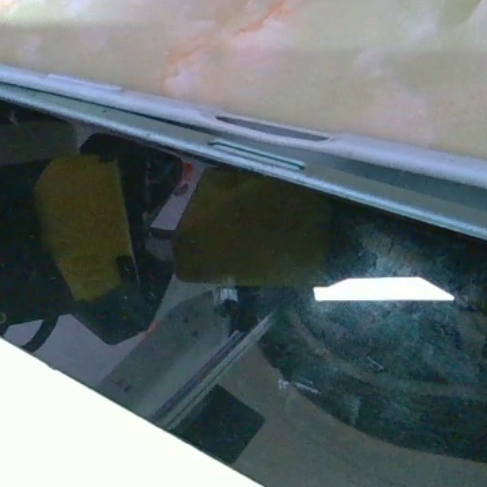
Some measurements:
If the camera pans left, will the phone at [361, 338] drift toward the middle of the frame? No.
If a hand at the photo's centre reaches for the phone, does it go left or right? Right.
